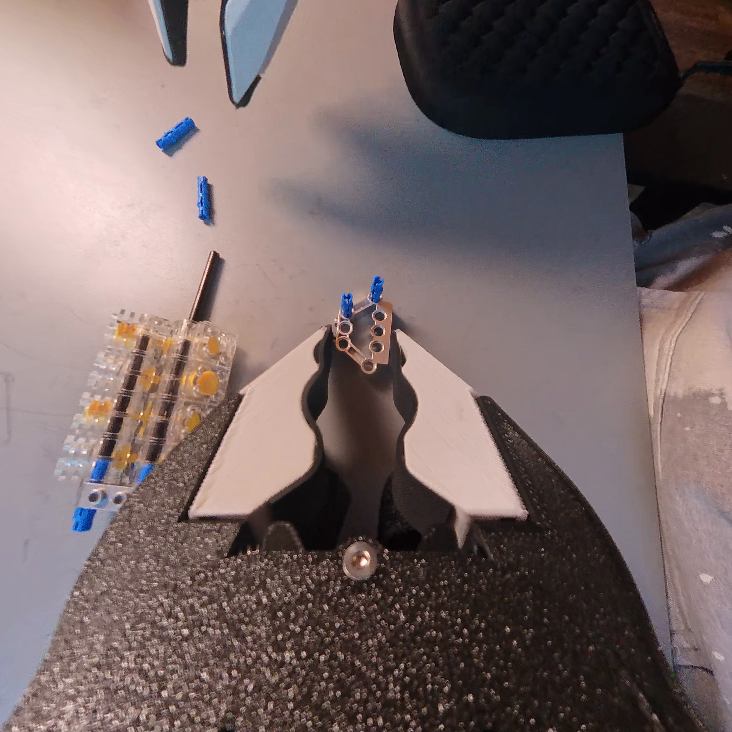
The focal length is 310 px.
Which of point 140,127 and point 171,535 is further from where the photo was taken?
point 140,127

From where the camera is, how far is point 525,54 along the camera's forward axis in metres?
0.18

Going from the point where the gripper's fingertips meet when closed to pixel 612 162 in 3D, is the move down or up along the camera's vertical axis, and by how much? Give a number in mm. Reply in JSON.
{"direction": "up", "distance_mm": 118}

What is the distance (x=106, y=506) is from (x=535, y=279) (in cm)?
22.2

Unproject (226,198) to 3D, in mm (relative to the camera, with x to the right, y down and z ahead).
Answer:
(-75, -90, 165)

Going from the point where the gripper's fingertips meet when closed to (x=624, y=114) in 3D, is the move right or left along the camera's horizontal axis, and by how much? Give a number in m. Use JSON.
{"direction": "right", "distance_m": 0.165}

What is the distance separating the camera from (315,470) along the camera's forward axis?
0.235 feet

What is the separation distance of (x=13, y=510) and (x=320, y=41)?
29.5 centimetres

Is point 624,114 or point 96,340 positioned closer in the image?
point 96,340

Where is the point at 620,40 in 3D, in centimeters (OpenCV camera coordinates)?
(16.2, -20.6, 19.5)

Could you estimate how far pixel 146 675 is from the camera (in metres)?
0.04

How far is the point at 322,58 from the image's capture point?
192 millimetres

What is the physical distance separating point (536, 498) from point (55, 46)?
313mm

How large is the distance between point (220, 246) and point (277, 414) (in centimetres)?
11.5

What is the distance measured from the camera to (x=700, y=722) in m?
0.13

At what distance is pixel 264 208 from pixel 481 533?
0.18 m

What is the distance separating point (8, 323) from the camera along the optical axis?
0.14 m

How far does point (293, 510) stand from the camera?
0.223 feet

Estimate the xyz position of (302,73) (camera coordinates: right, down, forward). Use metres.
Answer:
(-0.039, -0.179, 0.188)

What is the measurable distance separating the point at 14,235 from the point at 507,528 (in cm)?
23.4

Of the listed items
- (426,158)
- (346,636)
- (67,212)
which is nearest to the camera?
(346,636)

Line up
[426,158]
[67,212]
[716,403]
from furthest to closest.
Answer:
1. [426,158]
2. [67,212]
3. [716,403]

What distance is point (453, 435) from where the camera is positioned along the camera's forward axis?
82mm

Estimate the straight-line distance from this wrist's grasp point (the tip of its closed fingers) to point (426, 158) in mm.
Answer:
121

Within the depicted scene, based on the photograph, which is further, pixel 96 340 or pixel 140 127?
pixel 140 127

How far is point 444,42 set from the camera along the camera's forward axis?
180 mm

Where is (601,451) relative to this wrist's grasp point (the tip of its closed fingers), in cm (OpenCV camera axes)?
(12.1, 5.8, 0.5)
